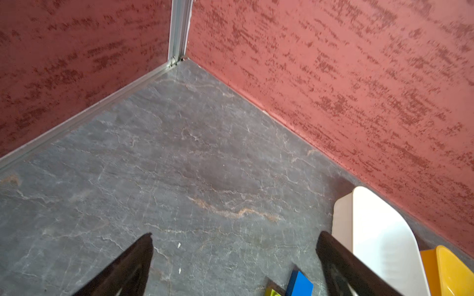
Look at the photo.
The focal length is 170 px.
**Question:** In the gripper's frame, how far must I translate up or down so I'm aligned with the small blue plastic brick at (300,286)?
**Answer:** down by 0.216 m

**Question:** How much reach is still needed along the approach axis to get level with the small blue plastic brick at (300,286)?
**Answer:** 0.081 m

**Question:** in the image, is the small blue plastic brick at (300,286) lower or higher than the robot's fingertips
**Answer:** lower

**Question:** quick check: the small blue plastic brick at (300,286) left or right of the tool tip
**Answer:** right

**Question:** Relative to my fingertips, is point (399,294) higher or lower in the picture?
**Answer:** lower

